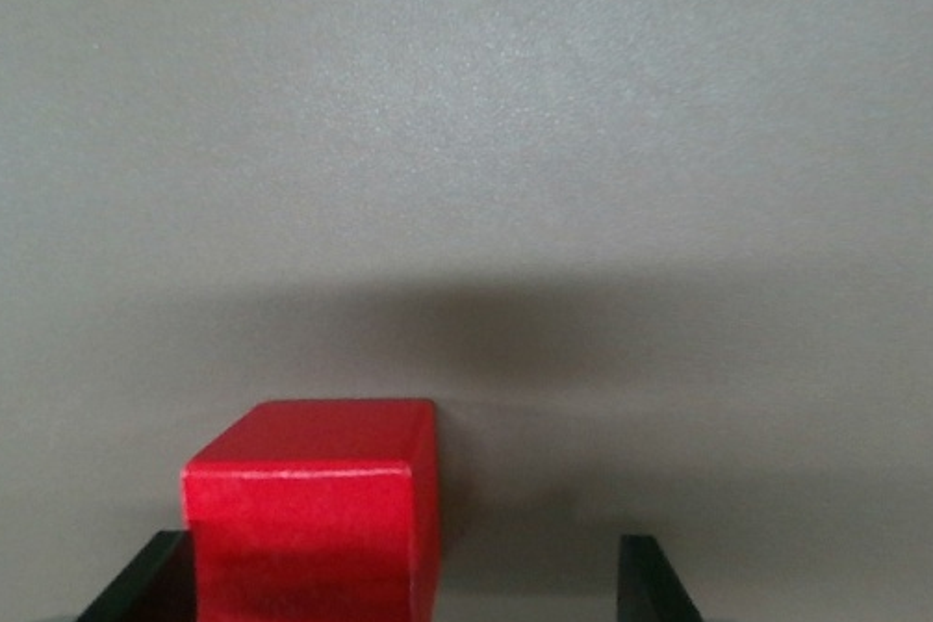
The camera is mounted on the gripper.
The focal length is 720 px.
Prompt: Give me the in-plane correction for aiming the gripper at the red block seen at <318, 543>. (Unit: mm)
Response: 17 mm left, then 10 mm up

